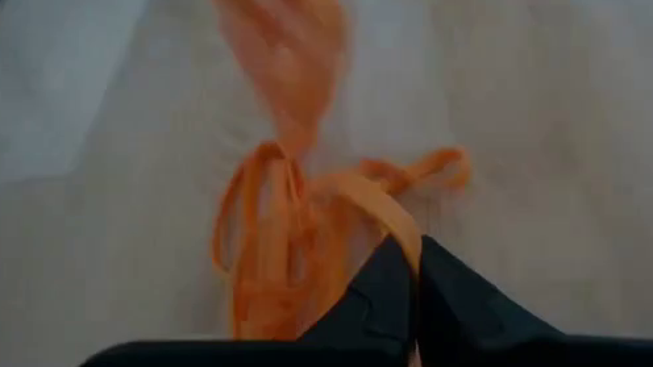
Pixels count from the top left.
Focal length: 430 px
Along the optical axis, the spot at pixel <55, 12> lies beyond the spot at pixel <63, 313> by 13 cm.
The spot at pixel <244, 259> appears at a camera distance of 15 cm.
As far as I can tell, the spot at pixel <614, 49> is 17 cm from the camera.
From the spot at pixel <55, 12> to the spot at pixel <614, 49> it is 33 cm.
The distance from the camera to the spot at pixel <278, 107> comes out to 20 cm.
